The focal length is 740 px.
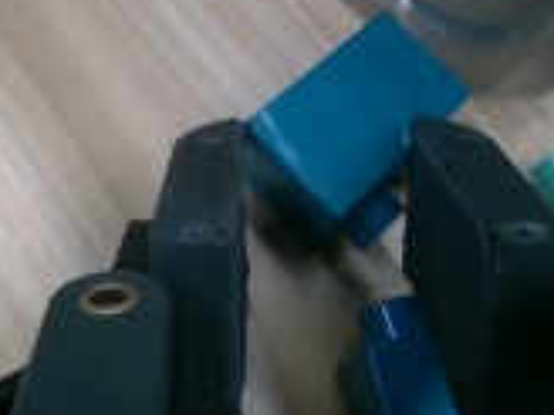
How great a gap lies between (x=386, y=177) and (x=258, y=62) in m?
0.03

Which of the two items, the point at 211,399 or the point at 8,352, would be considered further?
the point at 8,352

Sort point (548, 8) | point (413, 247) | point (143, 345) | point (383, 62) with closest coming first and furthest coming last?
point (143, 345) < point (413, 247) < point (383, 62) < point (548, 8)

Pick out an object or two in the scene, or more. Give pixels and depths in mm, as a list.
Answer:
- blue brick (353, 119): 106 mm

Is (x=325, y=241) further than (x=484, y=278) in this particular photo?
Yes

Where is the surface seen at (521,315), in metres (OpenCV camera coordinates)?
(0.023, 0.010, 0.072)

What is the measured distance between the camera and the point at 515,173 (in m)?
0.08

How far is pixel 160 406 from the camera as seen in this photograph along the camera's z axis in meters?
0.06

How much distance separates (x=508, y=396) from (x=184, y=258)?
3.5cm

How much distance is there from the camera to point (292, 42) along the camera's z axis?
5.02 inches

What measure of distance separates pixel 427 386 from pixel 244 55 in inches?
2.55

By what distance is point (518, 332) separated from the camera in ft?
0.24

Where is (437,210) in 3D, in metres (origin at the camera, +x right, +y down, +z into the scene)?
(0.018, 0.000, 0.082)

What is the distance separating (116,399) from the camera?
0.06 meters

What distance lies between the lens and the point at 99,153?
11.4 centimetres

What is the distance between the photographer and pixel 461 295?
0.253ft

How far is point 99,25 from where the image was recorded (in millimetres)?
123

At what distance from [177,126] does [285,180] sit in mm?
24
